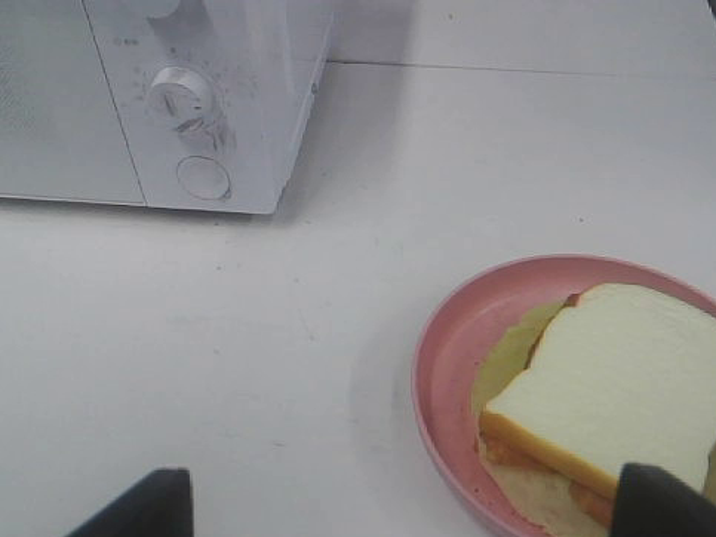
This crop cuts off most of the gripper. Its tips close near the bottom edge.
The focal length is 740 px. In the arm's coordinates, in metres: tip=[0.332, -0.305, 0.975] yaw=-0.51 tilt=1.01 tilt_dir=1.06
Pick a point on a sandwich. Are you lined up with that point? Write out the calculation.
Sandwich: at (618, 384)
Going straight down, the gripper lands: below the picture
Error right in the picture ≈ 0.118 m
Error up in the picture ≈ 0.159 m
Picture right, in the arm's axes = (cos(yaw), sin(yaw)) = (cos(-0.51), sin(-0.51)) = (0.873, -0.488)
Picture up, in the arm's axes = (-sin(yaw), cos(yaw)) = (0.488, 0.873)
Move = error right × picture right + error up × picture up = 0.118 × (0.873, -0.488) + 0.159 × (0.488, 0.873) = (0.181, 0.081) m
Goal = tip + move = (0.332, -0.305) + (0.181, 0.081) = (0.513, -0.224) m
Length of the move = √(0.181² + 0.081²) = 0.198 m
Lined up (within 0.02 m)? 0.198 ≥ 0.02, so no
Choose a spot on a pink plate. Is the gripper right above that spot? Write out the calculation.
Pink plate: at (449, 358)
Going straight down, the gripper lands: below the picture
Error right in the picture ≈ 0.037 m
Error up in the picture ≈ 0.206 m
Picture right, in the arm's axes = (cos(yaw), sin(yaw)) = (cos(-0.51), sin(-0.51)) = (0.873, -0.488)
Picture up, in the arm's axes = (-sin(yaw), cos(yaw)) = (0.488, 0.873)
Move = error right × picture right + error up × picture up = 0.037 × (0.873, -0.488) + 0.206 × (0.488, 0.873) = (0.133, 0.162) m
Goal = tip + move = (0.332, -0.305) + (0.133, 0.162) = (0.465, -0.143) m
Length of the move = √(0.133² + 0.162²) = 0.210 m
Lined up (within 0.02 m)? 0.210 ≥ 0.02, so no
